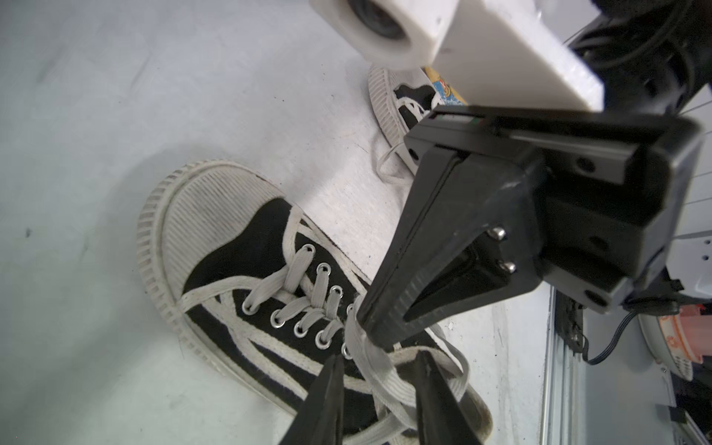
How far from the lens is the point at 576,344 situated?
0.39m

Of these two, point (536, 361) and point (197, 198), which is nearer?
point (197, 198)

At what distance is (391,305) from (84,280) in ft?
0.51

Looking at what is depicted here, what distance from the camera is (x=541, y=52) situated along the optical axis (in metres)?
0.06

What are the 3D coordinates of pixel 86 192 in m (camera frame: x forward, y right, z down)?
(0.133, -0.149, -0.016)

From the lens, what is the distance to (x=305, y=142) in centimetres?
21.6

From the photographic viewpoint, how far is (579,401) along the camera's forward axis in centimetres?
36.5

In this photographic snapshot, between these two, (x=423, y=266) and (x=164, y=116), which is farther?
(x=164, y=116)

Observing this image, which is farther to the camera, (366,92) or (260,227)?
(366,92)

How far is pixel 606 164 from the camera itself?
6.6 cm

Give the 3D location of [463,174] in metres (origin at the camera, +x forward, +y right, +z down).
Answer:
(0.083, 0.032, -0.015)

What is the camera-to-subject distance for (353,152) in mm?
245

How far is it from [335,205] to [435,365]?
0.16 metres

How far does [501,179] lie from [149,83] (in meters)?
0.21

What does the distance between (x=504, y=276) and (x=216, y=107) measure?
0.21m

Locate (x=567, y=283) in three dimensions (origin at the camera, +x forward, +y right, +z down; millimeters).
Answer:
(89, 71, 20)

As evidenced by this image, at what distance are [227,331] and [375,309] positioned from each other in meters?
0.08

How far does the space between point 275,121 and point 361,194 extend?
94 mm

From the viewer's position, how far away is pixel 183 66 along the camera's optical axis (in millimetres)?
175

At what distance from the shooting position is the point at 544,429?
308mm

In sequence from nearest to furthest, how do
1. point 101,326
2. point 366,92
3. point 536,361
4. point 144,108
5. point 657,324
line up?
1. point 101,326
2. point 144,108
3. point 366,92
4. point 536,361
5. point 657,324

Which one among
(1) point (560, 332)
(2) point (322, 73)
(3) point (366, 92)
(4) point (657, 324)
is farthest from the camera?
(4) point (657, 324)

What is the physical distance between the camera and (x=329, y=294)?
0.480 feet
